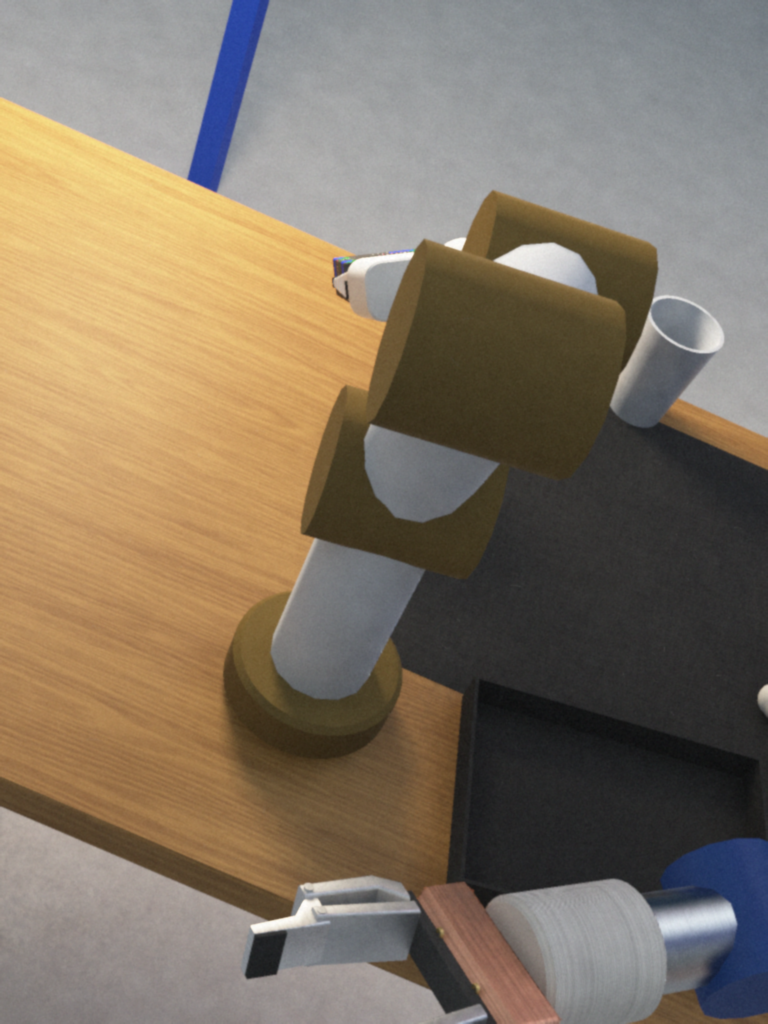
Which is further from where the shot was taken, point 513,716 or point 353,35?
point 353,35

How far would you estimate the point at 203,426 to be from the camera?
1.03 meters

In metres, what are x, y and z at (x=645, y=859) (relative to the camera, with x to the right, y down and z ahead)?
(0.168, 0.223, 0.889)

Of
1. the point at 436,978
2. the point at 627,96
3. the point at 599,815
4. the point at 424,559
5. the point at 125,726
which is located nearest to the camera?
the point at 436,978

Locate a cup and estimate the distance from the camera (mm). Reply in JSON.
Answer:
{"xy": [665, 360], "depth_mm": 1128}

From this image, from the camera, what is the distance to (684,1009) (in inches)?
32.67

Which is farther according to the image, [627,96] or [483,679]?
[627,96]

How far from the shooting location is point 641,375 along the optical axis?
1.15 m

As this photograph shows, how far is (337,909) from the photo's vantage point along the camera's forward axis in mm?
607

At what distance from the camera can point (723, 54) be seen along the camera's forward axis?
3.51 m

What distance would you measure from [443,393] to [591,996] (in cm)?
26.9

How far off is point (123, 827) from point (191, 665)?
0.12m

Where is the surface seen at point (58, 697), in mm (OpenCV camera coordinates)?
(-196, 112, 837)

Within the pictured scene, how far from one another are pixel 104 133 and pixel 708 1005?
2.12 m

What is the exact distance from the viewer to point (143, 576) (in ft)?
3.01

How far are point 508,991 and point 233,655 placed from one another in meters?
0.33

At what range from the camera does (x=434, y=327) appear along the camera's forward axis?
57.6 cm

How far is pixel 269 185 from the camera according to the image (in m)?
2.52
